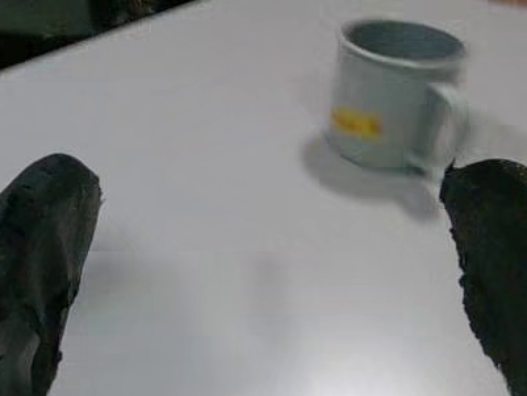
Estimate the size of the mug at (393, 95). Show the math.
True size ≈ 7.3 cm
Edges: (334, 89), (462, 102)
Size in the image = √((462 - 334)² + (102 - 89)²) = 129 px
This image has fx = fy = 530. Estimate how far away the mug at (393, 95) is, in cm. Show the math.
Depth = focal length × true size / size in the image = 530 × 7.3 / 129 = 30.0 cm
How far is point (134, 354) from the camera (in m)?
0.219
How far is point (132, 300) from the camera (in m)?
0.242
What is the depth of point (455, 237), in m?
0.099
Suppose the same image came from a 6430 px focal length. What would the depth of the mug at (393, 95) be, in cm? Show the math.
Depth = focal length × true size / size in the image = 6430 × 7.3 / 129 = 363.9 cm
